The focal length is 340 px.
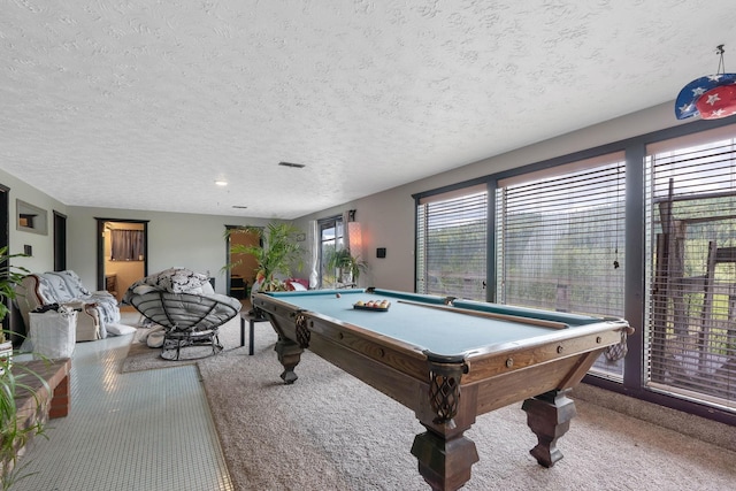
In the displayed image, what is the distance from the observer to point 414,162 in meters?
3.90

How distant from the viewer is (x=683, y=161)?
92.0 inches

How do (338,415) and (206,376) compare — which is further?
(206,376)

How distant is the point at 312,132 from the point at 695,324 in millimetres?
3113

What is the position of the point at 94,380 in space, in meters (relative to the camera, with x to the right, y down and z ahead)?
(-2.46, 1.21, 3.08)

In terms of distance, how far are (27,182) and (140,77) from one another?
14.5 feet

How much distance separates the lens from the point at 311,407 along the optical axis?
2.54 meters

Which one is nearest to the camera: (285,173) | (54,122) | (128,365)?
(54,122)

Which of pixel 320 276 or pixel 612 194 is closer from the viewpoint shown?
pixel 612 194

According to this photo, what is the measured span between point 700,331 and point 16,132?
5403mm

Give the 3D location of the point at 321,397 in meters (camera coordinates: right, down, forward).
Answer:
(-0.37, 1.22, 2.73)

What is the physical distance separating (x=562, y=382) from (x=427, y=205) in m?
3.18

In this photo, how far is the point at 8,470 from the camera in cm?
149

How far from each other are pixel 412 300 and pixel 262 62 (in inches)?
80.8

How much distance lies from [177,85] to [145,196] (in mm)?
4737

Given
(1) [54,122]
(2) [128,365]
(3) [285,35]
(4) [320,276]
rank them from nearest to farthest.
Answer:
(3) [285,35], (1) [54,122], (2) [128,365], (4) [320,276]

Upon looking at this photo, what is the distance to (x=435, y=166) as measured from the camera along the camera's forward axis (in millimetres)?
4043

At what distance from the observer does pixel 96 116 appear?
8.48 ft

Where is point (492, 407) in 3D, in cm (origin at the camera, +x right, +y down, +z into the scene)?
(53, 69, 145)

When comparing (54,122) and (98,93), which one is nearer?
(98,93)

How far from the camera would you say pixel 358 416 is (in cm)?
241

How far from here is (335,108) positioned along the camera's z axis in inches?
98.0

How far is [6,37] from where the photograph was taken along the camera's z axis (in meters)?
1.60
